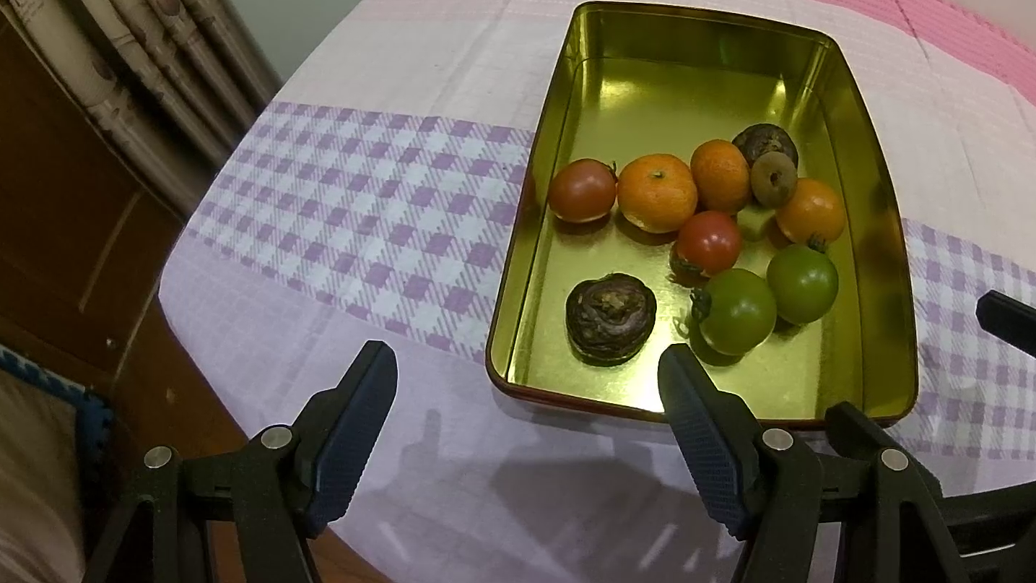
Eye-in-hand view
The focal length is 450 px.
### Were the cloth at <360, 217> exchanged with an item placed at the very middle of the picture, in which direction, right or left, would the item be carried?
Left.

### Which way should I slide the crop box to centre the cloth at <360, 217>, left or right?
Left.

